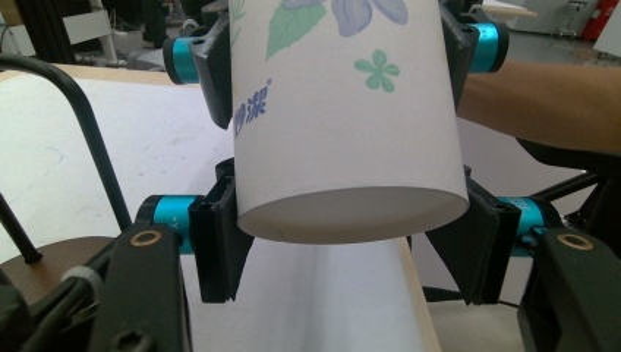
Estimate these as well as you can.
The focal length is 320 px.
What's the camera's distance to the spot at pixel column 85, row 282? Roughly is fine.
The depth is 0.06 meters.
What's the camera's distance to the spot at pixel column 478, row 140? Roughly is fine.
The depth is 2.08 meters.
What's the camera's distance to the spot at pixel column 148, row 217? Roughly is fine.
The depth is 0.08 meters.
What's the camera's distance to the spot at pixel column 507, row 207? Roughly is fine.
The depth is 0.07 meters.
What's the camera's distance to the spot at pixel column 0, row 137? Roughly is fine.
The depth is 0.32 meters.
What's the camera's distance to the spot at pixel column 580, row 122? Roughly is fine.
The depth is 0.28 meters.
